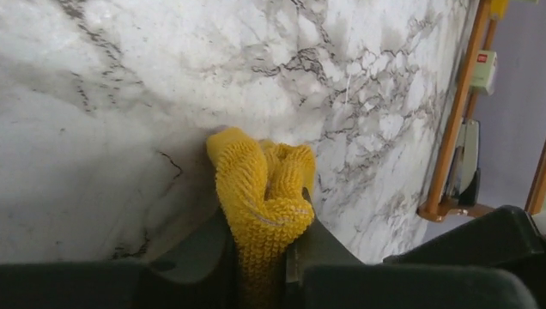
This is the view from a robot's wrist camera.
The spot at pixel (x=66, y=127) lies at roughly 9.6 cm from the camera.
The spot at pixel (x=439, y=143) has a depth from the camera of 60.2 cm.
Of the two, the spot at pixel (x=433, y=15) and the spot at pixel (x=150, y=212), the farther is the spot at pixel (x=433, y=15).
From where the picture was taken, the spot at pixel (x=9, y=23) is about 8.0 cm away.
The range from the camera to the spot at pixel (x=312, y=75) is 19.5 cm.
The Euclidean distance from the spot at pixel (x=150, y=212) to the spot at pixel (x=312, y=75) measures 11.0 cm.
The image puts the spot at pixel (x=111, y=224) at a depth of 11.6 cm.
